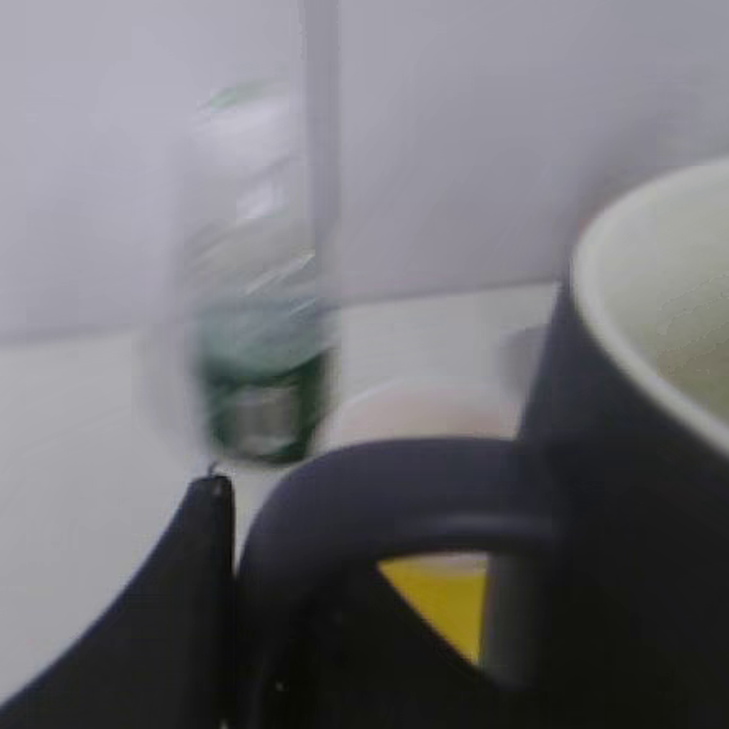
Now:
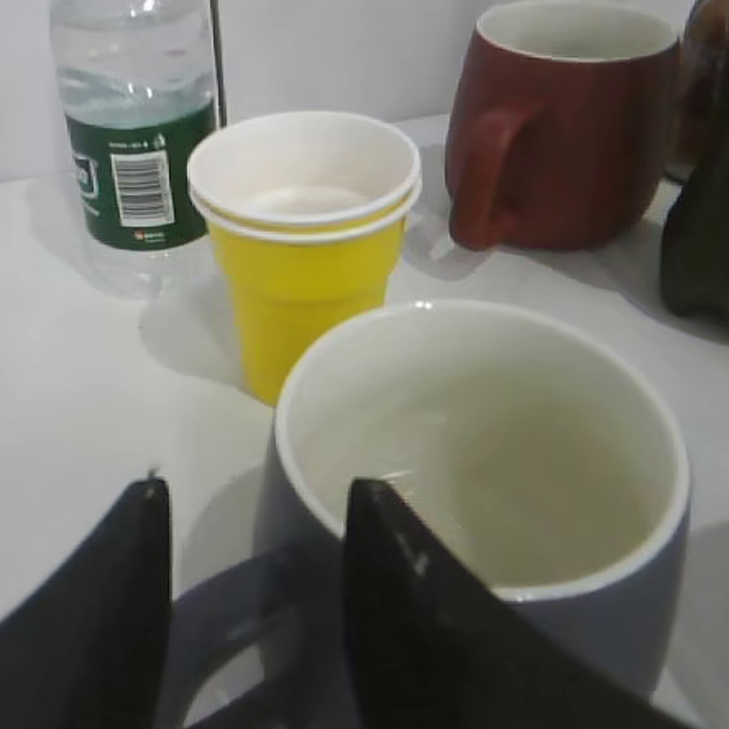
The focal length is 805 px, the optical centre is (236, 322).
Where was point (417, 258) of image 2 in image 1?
hidden
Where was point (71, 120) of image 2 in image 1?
[199, 346]
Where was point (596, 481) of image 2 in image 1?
out of view
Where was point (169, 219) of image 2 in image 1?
[286, 439]
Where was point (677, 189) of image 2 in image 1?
out of view
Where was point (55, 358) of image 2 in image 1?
hidden
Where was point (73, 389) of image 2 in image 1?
hidden
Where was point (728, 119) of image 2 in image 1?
out of view
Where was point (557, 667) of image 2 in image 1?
on the gripper
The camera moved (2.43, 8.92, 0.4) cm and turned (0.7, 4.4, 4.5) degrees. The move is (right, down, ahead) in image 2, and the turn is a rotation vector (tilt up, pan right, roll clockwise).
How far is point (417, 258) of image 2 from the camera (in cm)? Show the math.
Match in image 1: hidden, so can't triangulate
Depth ≈ 34.9 cm
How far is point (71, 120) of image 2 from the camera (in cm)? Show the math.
Match in image 1: (199, 346)
Lens distortion: small
Without the rotation = (199, 346) rotated by (-0.7, -4.4, -4.5) degrees = (139, 361)
Parallax in y = 361 - 120 = 241 px
Pixels from centre = 361 - 322 = 39 px
Depth = (focal length × move down - pixels from centre × move ahead) / parallax = (805 × 8.92 - 39 × 0.4) / 241 = (7180.6 - 15.6) / 241 = 7165 / 241 = 29.7 cm
